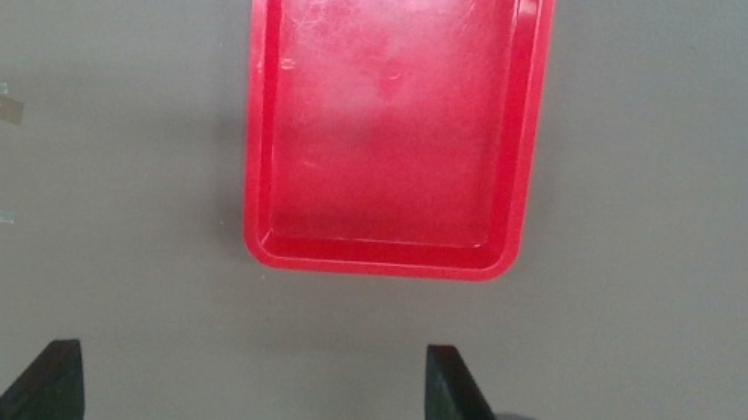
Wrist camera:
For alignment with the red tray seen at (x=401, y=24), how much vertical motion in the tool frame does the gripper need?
Roughly 12.6cm up.

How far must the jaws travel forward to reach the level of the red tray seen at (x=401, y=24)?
Around 39.4cm forward.

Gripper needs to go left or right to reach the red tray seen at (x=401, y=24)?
Going by the photo, right.

